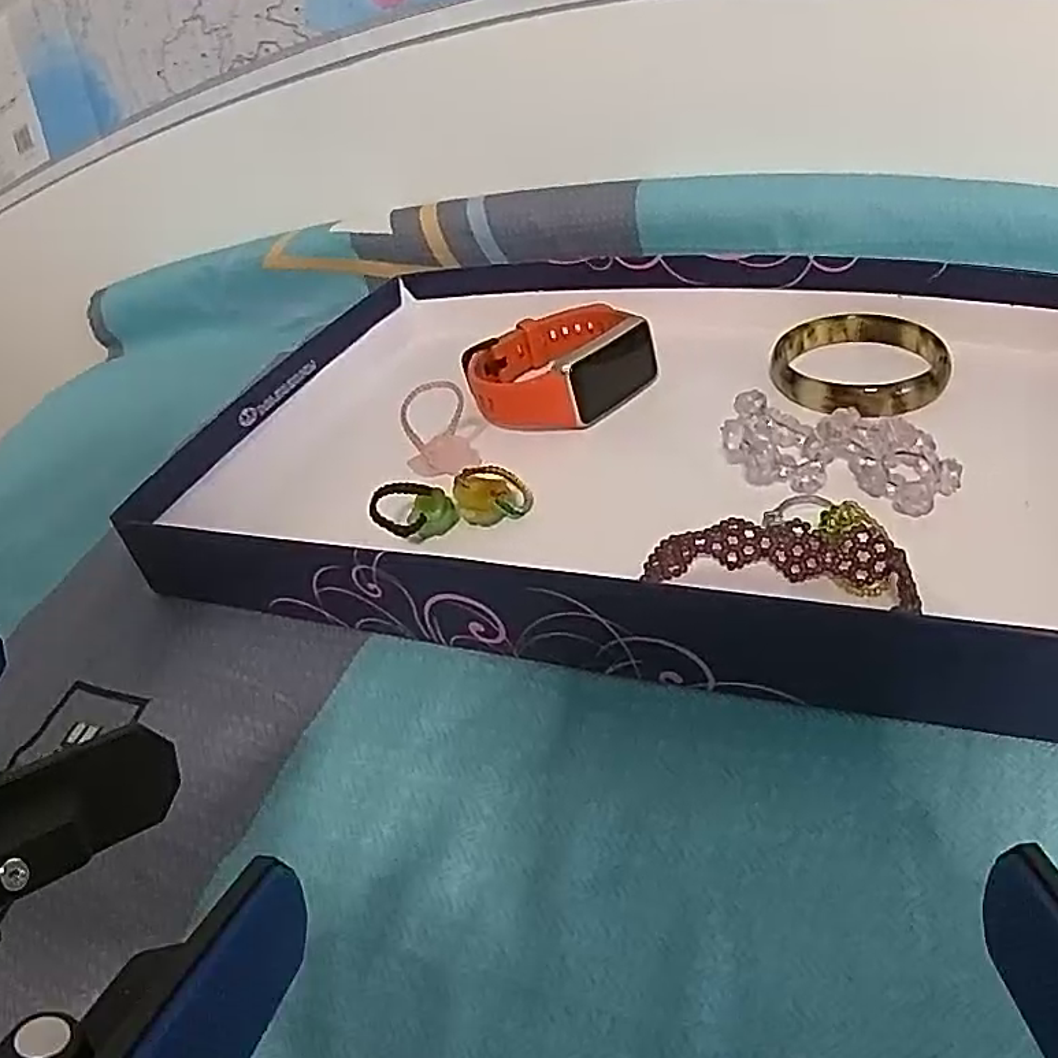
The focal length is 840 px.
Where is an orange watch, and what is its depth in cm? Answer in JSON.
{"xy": [576, 366], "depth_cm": 25.7}
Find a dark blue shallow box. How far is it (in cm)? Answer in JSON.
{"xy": [1055, 508], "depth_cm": 20.9}
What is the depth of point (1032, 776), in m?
0.15
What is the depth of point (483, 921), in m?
0.15
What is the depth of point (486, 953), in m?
0.15
